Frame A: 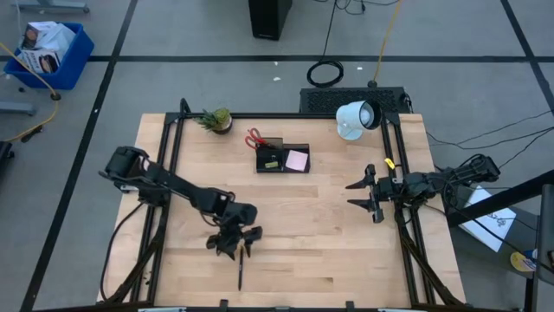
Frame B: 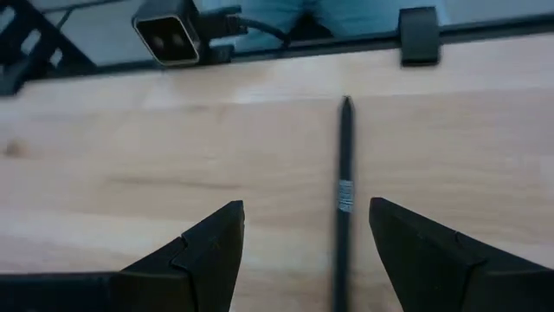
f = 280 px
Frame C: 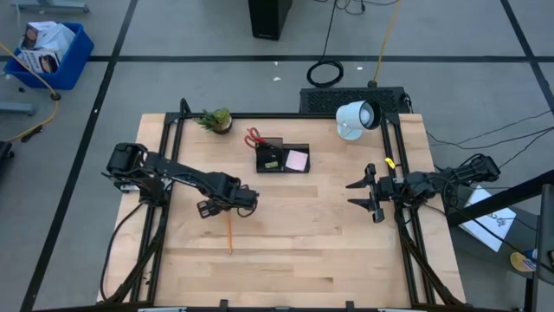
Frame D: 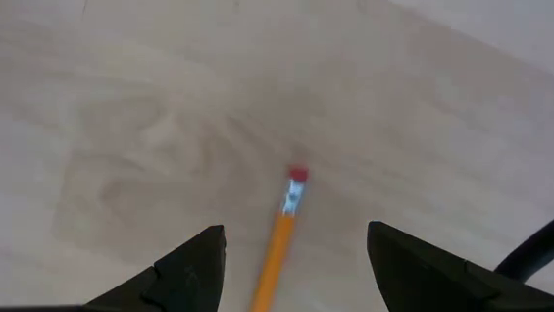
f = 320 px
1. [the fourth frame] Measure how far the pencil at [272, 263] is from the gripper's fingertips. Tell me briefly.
The fingertips are 3.9 cm from the pencil at [272, 263].
